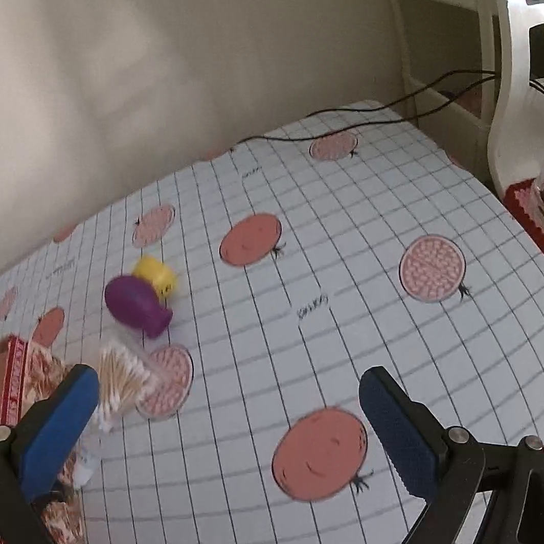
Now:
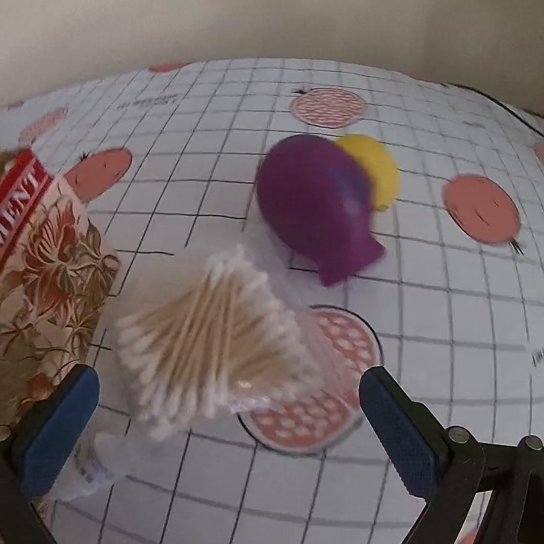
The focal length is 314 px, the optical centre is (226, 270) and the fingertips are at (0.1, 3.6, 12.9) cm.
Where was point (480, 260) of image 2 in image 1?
[245, 277]
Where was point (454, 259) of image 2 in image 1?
[226, 288]
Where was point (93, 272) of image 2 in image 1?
[63, 375]
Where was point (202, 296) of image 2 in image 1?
[101, 366]
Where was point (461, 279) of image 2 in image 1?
[232, 296]
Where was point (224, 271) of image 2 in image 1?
[106, 353]
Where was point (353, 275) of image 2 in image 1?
[167, 328]
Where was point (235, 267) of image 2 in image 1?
[112, 348]
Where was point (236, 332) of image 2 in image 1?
[117, 375]
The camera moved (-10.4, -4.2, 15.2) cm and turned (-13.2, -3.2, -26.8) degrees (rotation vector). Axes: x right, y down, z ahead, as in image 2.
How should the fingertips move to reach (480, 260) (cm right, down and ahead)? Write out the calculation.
In image 1: (245, 277)
Lens distortion: too large to triangulate
Estimated depth ~ 13.9 cm
Right of the camera ~ 14.9 cm
Down from the camera ~ -0.6 cm
From the fingertips = (right, down, depth) - fingertips = (14.9, -0.6, 13.9) - (0.1, 3.6, 12.9) = (14.8, -4.2, 1.0) cm
Would closing now pinch that exact spot? no
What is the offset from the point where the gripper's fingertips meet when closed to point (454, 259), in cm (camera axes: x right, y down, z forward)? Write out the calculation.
In image 1: (226, 288)
Lens distortion: too large to triangulate
Estimated depth ~ 14.2 cm
Right of the camera ~ 12.8 cm
Down from the camera ~ -0.6 cm
From the fingertips = (right, down, depth) - fingertips = (12.8, -0.6, 14.2) - (0.1, 3.6, 12.9) = (12.7, -4.2, 1.3) cm
Would closing now pinch that exact spot? no
